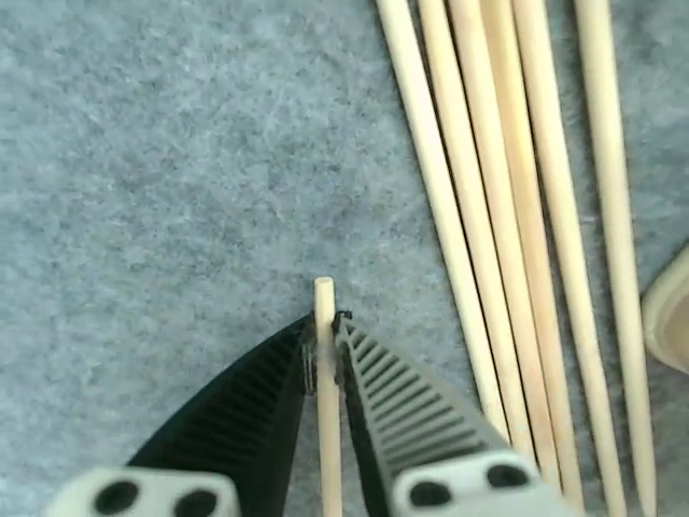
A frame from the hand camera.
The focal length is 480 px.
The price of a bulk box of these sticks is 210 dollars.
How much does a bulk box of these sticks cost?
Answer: 210 dollars
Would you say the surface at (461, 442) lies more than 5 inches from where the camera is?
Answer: no
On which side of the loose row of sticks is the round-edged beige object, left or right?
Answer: Right
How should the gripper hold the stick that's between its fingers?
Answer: Grip it gently but firmly so the thin stick doesn't slip or snap.
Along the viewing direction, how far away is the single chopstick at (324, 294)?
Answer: approx. 4.9 inches
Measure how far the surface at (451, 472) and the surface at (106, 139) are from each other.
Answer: approx. 3.9 inches
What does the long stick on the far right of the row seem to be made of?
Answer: It seems to be made of pale wood or bamboo.
